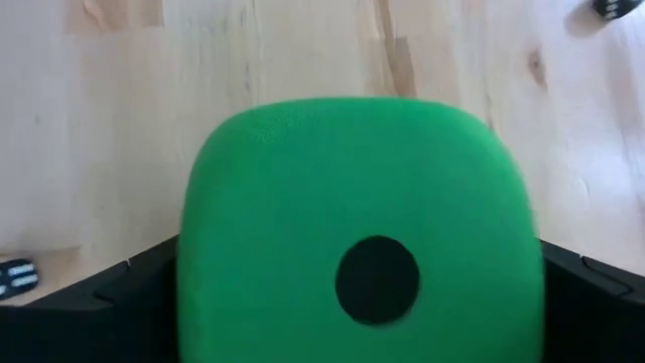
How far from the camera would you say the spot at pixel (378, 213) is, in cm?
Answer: 6.5
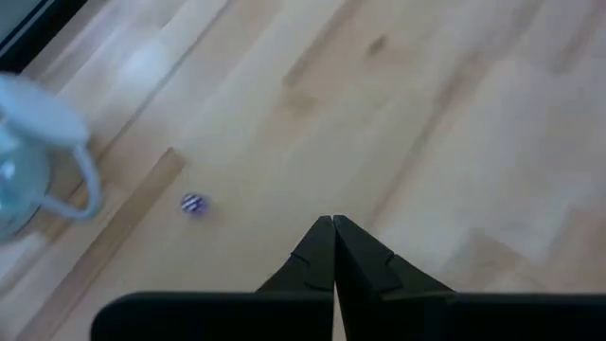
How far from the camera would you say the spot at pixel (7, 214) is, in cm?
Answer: 23.3
